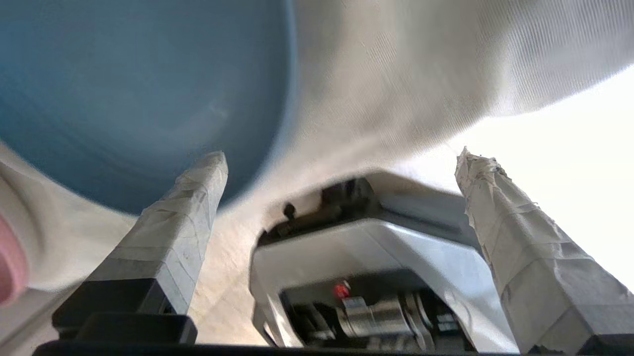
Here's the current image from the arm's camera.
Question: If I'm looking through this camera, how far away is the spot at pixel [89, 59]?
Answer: The spot at pixel [89, 59] sits about 6.5 inches away.

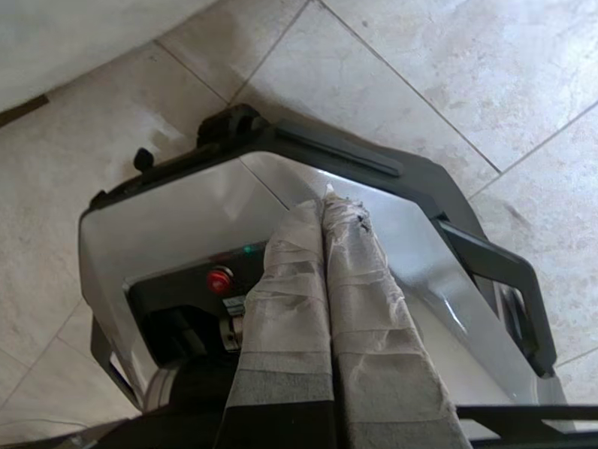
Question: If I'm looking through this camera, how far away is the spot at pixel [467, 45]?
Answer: The spot at pixel [467, 45] sits about 22.7 inches away.

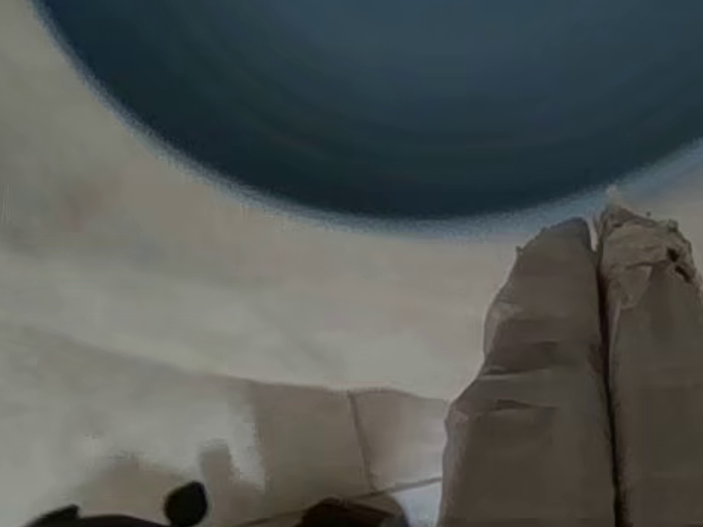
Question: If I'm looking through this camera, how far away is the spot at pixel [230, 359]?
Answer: The spot at pixel [230, 359] sits about 10.7 inches away.

